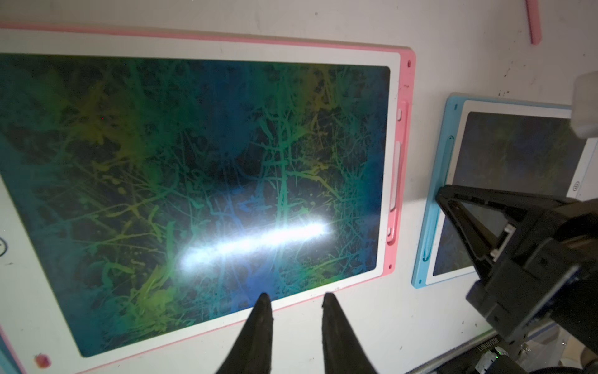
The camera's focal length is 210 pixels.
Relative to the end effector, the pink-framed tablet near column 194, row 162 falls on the left.
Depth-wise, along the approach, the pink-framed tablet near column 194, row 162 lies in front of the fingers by 2.4 inches.
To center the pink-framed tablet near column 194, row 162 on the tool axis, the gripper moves 2.6 inches left and 1.6 inches up.
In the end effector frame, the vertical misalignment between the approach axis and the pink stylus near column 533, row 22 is 5.0 inches up.
